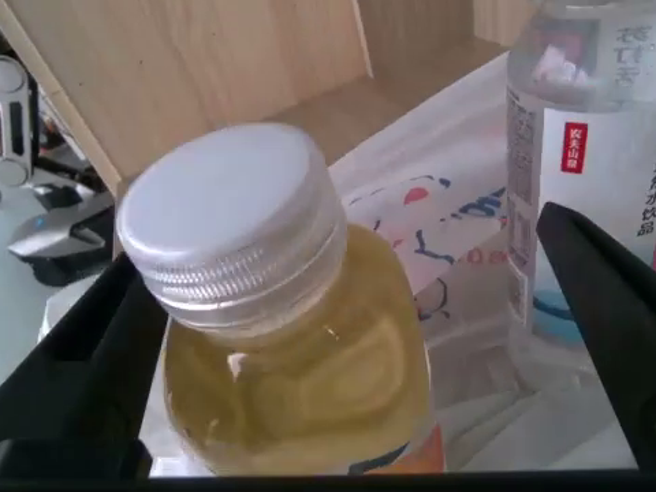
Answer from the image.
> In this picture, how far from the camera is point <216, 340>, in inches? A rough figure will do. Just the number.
3
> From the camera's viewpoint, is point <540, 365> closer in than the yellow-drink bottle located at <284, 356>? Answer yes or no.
no
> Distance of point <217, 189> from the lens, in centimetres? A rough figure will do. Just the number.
8
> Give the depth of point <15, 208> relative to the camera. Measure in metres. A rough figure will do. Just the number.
2.30
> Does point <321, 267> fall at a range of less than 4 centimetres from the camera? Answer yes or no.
no
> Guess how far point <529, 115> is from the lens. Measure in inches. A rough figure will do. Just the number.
5
